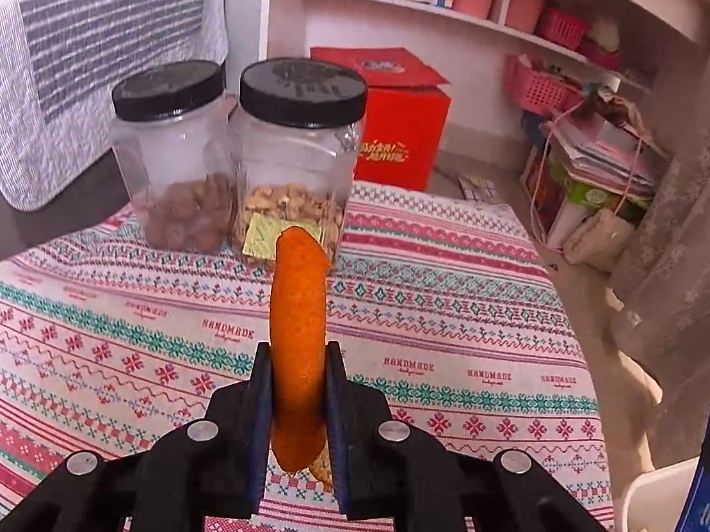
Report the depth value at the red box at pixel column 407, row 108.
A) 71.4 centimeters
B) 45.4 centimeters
A

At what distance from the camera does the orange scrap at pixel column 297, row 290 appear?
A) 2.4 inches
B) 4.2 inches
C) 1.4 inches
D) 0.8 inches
B

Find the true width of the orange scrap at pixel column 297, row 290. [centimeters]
1.4 centimeters

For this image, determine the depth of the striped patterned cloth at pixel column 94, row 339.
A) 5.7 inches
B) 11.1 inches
B

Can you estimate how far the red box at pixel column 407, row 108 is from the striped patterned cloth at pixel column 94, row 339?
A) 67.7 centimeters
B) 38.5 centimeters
A

